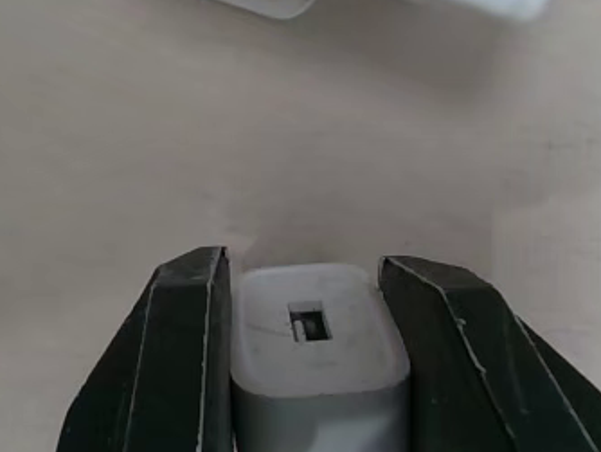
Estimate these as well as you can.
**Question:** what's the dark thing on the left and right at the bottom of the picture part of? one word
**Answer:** gripper

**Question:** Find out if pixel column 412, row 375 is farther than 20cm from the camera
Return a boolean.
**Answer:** false

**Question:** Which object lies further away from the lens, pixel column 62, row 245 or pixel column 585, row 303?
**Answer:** pixel column 585, row 303

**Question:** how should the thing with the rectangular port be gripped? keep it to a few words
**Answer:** by its sides, keeping the port clear

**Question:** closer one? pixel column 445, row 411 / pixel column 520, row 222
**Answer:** pixel column 445, row 411

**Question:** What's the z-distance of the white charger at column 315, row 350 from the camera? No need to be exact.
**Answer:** 9cm

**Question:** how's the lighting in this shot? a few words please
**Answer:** dim and a bit flat

